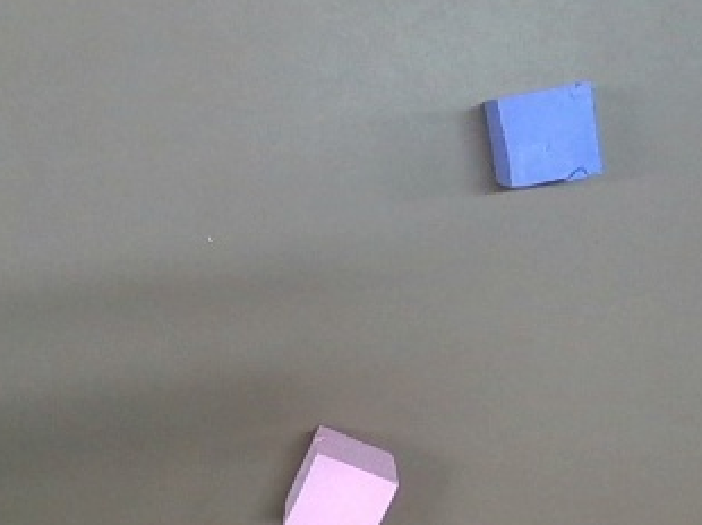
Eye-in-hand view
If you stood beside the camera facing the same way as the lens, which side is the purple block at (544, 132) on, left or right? Right.
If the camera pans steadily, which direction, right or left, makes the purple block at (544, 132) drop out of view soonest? Left.
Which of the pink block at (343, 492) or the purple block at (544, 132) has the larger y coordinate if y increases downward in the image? The pink block.
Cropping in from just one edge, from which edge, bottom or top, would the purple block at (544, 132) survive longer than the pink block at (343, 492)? Bottom.
